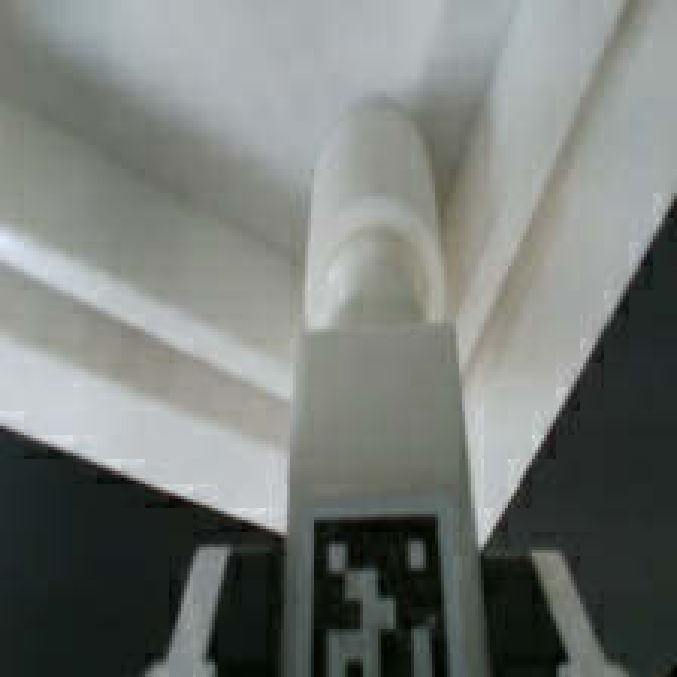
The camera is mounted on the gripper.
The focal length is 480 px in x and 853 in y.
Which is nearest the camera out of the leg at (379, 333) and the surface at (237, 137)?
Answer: the leg at (379, 333)
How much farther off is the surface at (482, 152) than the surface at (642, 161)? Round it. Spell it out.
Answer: two centimetres
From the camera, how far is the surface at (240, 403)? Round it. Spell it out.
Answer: thirteen centimetres
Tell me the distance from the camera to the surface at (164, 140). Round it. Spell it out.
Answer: thirteen centimetres
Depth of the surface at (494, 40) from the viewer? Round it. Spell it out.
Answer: twelve centimetres
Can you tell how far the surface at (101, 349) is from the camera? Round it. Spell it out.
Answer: thirteen centimetres
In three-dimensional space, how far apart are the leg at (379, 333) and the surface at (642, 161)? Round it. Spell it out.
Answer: six centimetres
